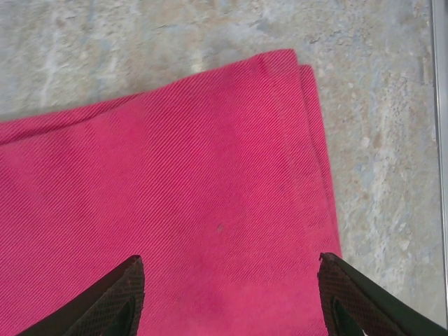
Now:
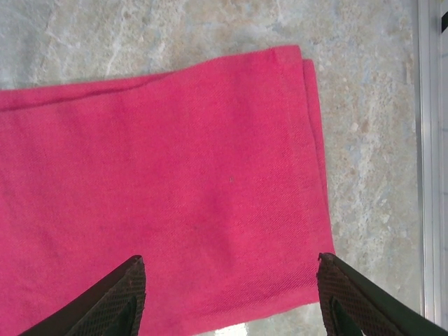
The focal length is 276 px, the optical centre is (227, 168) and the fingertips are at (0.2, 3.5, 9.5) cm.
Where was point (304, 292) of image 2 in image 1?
out of view
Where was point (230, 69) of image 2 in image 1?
[207, 90]
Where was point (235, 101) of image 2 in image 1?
[216, 131]
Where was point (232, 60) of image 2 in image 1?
[207, 77]
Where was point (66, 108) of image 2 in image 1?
out of view
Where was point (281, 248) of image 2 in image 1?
[288, 299]
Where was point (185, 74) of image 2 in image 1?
[147, 101]
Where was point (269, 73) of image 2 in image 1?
[258, 87]
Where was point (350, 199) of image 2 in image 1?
[364, 228]
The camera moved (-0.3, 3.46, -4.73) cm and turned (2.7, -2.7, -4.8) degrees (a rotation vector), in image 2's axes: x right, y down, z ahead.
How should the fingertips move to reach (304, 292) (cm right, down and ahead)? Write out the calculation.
Match in image 1: out of view, so can't triangulate
Estimated depth ≈ 22.8 cm
Right of the camera ≈ 6.5 cm
Down from the camera ≈ 10.3 cm
Offset = (right, down, depth) - fingertips = (6.5, 10.3, 22.8) - (0.2, 3.5, 9.5) = (6.3, 6.8, 13.3) cm
Between the fingers? no
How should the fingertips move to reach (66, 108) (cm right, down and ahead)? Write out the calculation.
Match in image 1: out of view, so can't triangulate
Estimated depth ≈ 19.4 cm
Right of the camera = (x - centre x) · depth / focal length = (66 - 227) · 19.4 / 276 = -11.3 cm
Down from the camera = (y - centre y) · depth / focal length = (108 - 168) · 19.4 / 276 = -4.2 cm
Offset = (right, down, depth) - fingertips = (-11.3, -4.2, 19.4) - (0.2, 3.5, 9.5) = (-11.5, -7.7, 9.9) cm
Between the fingers? no
